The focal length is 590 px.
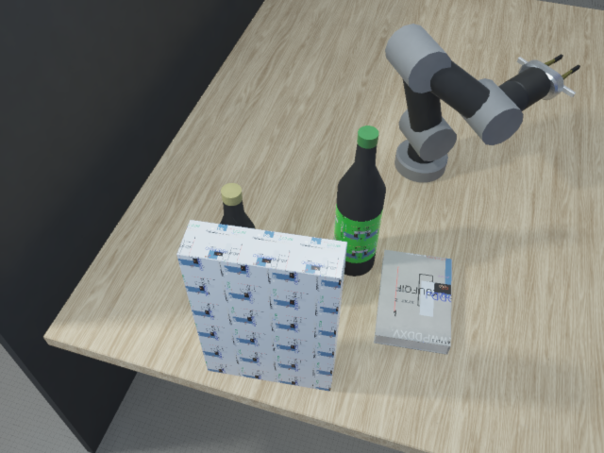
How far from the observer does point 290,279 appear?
27.21 inches

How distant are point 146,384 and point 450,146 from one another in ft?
3.260

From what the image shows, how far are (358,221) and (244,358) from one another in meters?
0.271

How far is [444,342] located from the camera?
932 mm

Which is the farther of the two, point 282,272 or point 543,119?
point 543,119

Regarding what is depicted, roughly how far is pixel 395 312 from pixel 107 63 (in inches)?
27.52

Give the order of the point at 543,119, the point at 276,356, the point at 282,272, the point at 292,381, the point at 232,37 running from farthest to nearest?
1. the point at 232,37
2. the point at 543,119
3. the point at 292,381
4. the point at 276,356
5. the point at 282,272

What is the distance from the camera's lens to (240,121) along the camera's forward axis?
1306mm

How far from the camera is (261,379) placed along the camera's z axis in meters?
0.918

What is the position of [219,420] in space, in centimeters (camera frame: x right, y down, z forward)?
(-20.9, 49.2, 149.9)

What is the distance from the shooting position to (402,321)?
0.955 m

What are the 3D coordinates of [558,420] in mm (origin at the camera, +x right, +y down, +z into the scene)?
(381, 288, 879)

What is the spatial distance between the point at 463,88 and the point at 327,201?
1.087ft

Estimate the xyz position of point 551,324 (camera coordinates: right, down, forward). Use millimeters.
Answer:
(415, 162, 983)

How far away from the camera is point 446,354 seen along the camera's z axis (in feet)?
3.106

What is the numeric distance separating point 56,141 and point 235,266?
51.0cm

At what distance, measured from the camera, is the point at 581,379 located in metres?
0.921

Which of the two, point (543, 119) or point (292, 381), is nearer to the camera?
point (292, 381)

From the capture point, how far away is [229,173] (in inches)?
47.40

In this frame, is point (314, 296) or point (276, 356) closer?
point (314, 296)

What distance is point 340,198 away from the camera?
918mm

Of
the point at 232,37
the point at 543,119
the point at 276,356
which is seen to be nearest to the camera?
the point at 276,356

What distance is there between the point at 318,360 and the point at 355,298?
8.00 inches
